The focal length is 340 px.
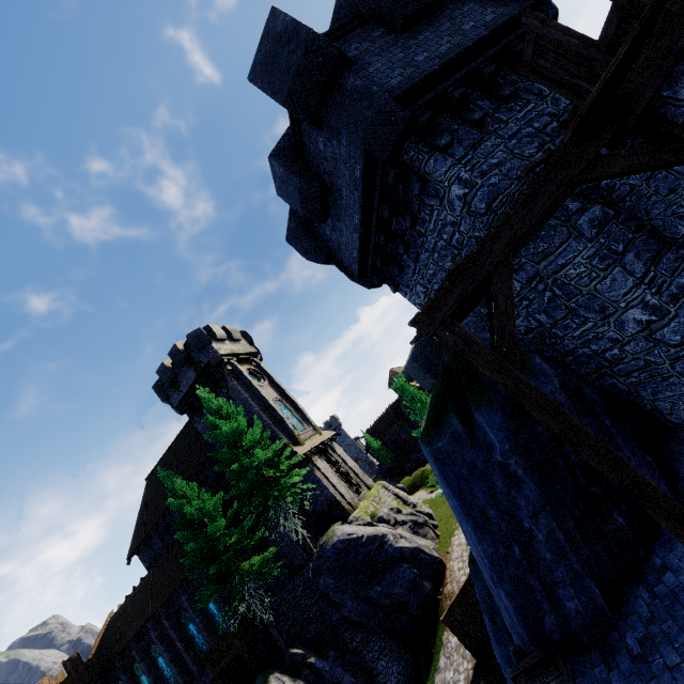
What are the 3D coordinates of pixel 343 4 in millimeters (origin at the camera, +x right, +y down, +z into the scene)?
(36, -7595, 7703)

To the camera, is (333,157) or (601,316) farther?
(333,157)

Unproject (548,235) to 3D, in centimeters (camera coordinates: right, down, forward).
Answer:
(353, -182, 584)

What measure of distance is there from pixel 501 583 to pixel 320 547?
1635 cm

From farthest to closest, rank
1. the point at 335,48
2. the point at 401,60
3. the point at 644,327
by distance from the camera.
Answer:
the point at 401,60 > the point at 335,48 > the point at 644,327

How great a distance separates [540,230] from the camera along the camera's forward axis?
5891 mm

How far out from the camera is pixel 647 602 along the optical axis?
495 cm

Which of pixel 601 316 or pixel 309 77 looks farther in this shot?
pixel 309 77

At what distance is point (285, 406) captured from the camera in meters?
31.4

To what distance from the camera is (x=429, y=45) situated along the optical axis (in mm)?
7047

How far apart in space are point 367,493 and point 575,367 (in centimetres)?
2474

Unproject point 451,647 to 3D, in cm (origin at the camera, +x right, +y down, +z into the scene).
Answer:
(529, 1472, 1650)

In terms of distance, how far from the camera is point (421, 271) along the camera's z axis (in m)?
9.20

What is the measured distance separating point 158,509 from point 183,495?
12653 millimetres

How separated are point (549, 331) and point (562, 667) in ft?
18.4

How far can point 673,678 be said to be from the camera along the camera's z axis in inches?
157

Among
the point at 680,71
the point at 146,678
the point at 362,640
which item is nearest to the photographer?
the point at 680,71

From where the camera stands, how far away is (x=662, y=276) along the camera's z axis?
5477 millimetres

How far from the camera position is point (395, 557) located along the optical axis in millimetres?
19969

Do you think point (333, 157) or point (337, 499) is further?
point (337, 499)

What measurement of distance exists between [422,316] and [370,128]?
13.4ft

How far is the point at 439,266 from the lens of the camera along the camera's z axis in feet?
27.7

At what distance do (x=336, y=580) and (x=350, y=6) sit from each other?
2407 cm
